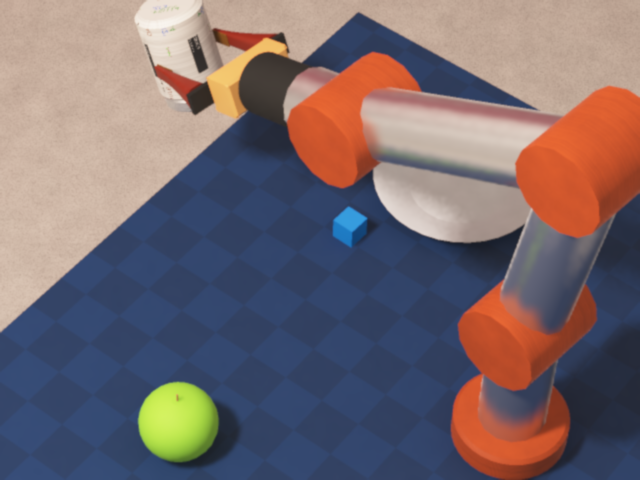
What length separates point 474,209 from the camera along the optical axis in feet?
7.401

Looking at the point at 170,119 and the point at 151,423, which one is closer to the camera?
the point at 151,423

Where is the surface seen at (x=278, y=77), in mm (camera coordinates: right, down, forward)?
(-41, -160, 1943)

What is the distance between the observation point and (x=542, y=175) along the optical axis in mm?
1679

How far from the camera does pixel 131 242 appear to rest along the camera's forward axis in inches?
87.27

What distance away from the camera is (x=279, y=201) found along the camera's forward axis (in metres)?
2.262

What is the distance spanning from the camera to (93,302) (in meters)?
2.160

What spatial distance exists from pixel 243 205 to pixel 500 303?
47.0 centimetres

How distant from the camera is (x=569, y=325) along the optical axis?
6.196 feet

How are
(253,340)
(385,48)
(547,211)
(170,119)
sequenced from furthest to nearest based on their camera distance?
(170,119)
(385,48)
(253,340)
(547,211)

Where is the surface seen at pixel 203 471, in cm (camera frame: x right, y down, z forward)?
(-11.9, 23.7, 202.2)

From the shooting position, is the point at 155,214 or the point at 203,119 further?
the point at 203,119

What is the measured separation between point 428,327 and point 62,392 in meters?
0.401

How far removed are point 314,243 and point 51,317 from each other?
30.7 centimetres

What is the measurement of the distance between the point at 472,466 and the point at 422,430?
6.8 centimetres

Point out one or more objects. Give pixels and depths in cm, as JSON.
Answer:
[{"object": "jar", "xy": [178, 43], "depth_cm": 205.5}]

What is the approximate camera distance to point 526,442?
2013 millimetres

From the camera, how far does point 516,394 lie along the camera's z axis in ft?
6.398
